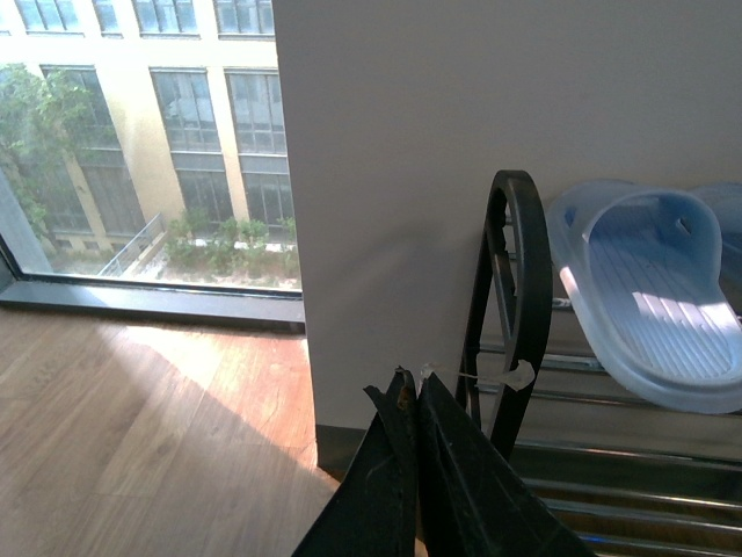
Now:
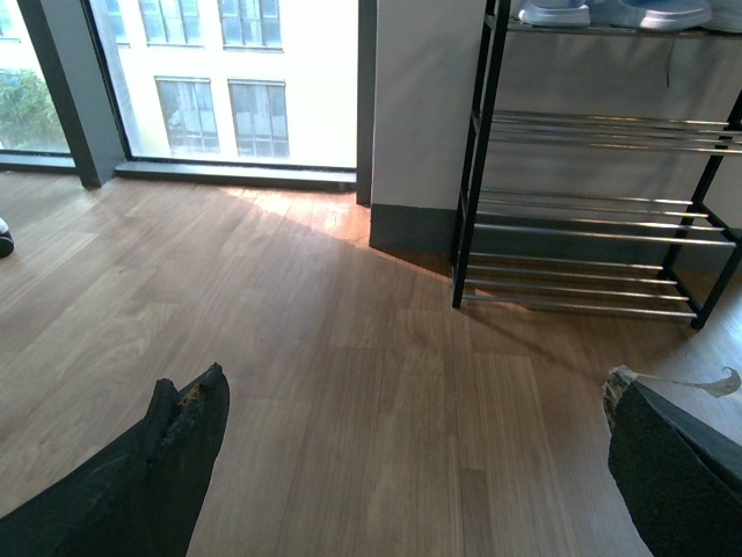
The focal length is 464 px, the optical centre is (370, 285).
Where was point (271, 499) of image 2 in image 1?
out of view
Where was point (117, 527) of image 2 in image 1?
on the gripper
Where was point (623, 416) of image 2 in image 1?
on the gripper
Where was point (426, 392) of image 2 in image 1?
hidden
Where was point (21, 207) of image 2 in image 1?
out of view
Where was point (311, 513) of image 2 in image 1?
out of view
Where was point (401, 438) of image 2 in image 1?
hidden
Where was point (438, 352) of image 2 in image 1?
hidden
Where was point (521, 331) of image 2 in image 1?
hidden
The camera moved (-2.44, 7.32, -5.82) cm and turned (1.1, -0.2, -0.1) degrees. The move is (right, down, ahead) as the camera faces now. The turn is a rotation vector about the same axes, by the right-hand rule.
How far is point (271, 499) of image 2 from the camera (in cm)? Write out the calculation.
Same point in image 1: out of view, so can't triangulate
Estimated depth ≈ 62.2 cm
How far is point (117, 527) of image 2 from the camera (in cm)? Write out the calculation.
Same point in image 1: it moves with the camera, so can't triangulate
Estimated depth ≈ 6.3 cm
